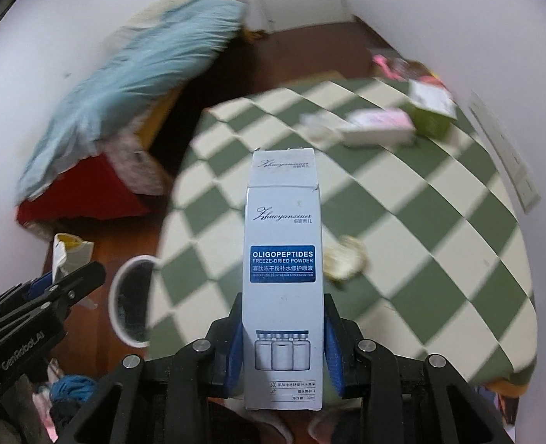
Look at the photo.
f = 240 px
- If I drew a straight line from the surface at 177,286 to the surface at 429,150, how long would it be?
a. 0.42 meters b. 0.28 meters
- a.
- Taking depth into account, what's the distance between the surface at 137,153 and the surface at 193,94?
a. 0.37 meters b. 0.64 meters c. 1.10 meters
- c.
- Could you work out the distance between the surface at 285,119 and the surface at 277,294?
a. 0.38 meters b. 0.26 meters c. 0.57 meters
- a.
